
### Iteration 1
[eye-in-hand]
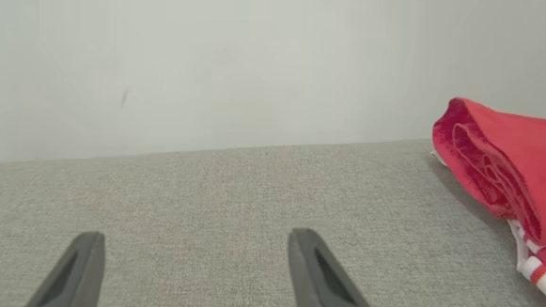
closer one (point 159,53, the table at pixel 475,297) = The table at pixel 475,297.

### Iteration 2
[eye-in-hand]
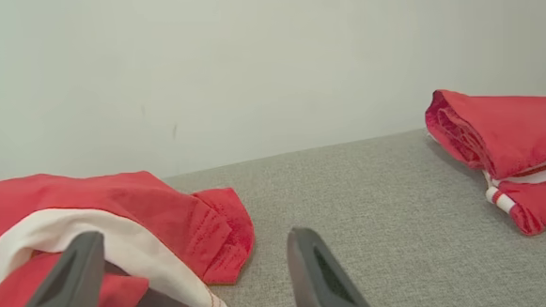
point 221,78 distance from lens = 23 inches.
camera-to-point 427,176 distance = 14 inches.
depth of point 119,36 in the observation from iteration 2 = 22 inches.
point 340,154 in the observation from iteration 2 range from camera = 17 inches.
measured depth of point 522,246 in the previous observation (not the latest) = 9 inches.
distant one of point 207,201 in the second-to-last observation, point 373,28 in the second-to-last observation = Point 373,28 in the second-to-last observation.
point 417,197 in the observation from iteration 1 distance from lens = 11 inches.
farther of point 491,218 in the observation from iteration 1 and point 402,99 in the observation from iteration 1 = Point 402,99 in the observation from iteration 1.
